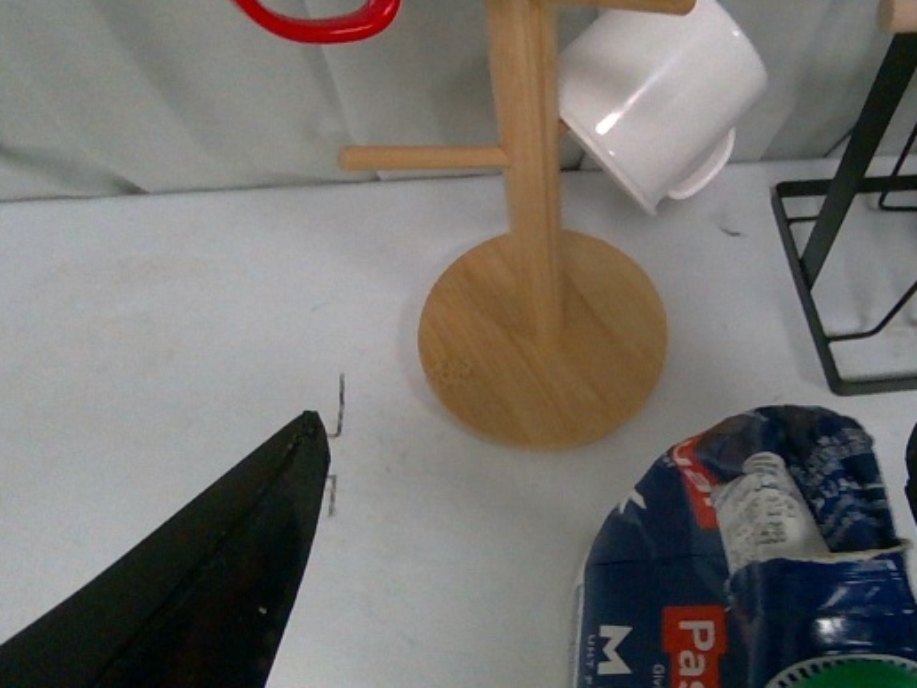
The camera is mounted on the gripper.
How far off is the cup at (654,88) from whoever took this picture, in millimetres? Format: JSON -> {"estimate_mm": 245}
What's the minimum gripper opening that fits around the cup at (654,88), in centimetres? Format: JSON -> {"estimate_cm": 6.6}
